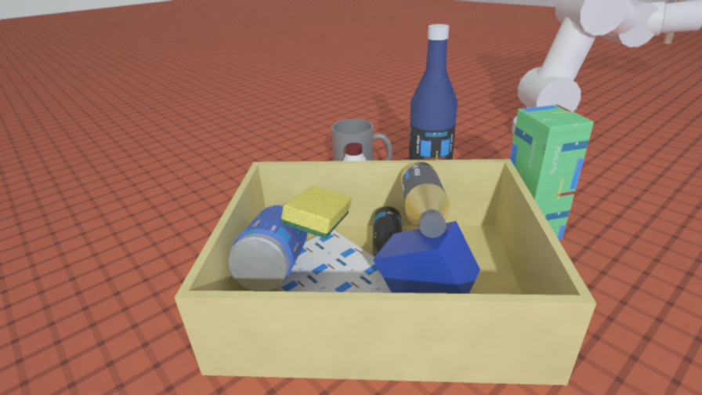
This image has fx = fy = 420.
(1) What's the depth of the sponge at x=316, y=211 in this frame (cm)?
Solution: Around 54cm
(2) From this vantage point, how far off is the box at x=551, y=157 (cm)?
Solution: Around 57cm
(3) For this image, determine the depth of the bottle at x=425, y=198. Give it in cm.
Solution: Around 50cm
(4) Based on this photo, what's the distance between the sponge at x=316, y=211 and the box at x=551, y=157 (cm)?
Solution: Around 33cm
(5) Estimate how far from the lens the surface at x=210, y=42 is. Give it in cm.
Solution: Around 221cm
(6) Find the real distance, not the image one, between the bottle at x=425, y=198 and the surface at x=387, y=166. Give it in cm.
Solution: Around 16cm
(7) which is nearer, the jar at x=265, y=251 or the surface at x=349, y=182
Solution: The jar at x=265, y=251
